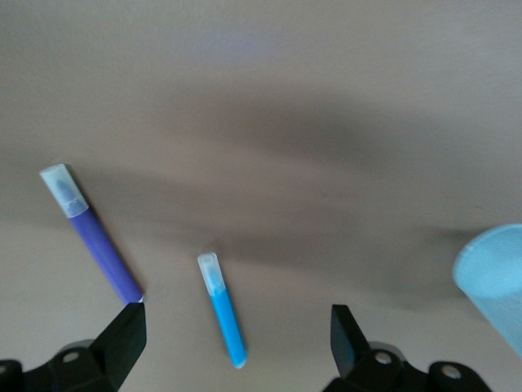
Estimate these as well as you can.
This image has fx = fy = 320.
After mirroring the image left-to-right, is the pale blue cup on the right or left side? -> left
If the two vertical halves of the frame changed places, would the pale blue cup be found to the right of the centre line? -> no
